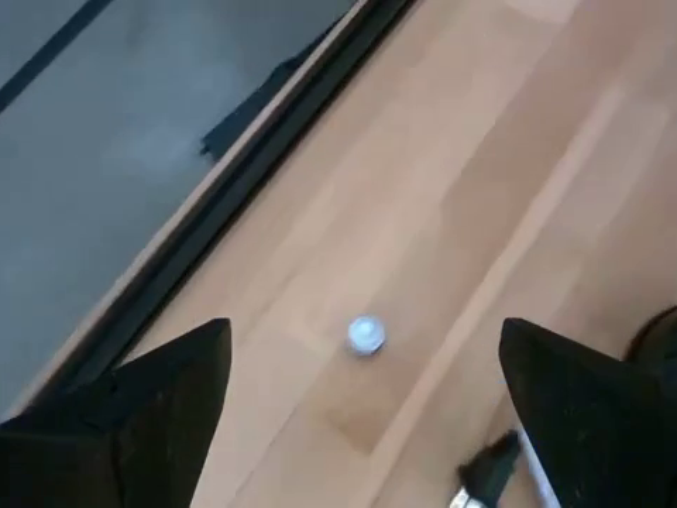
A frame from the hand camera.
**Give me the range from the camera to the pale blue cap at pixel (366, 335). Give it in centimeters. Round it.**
About 23 cm.

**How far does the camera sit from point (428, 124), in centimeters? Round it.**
About 30 cm.

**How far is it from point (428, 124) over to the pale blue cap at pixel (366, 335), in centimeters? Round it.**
About 15 cm.

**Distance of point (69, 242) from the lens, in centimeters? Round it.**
About 120 cm.

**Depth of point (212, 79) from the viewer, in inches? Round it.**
About 53 in.

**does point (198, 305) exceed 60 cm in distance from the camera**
No.

